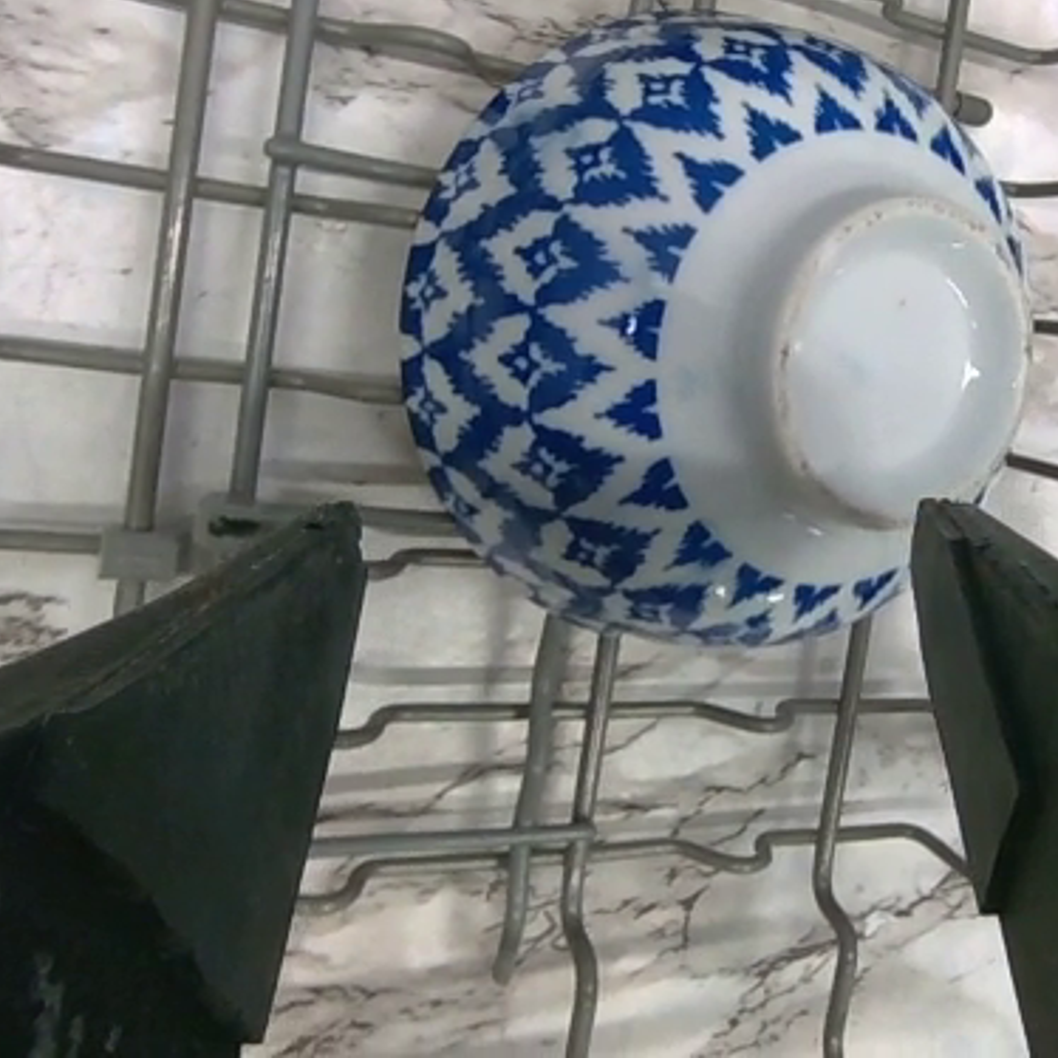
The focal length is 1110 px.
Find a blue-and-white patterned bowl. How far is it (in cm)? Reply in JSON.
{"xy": [719, 323], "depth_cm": 15.3}
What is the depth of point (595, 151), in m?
0.159
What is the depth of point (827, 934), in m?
0.262
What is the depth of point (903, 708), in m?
0.253
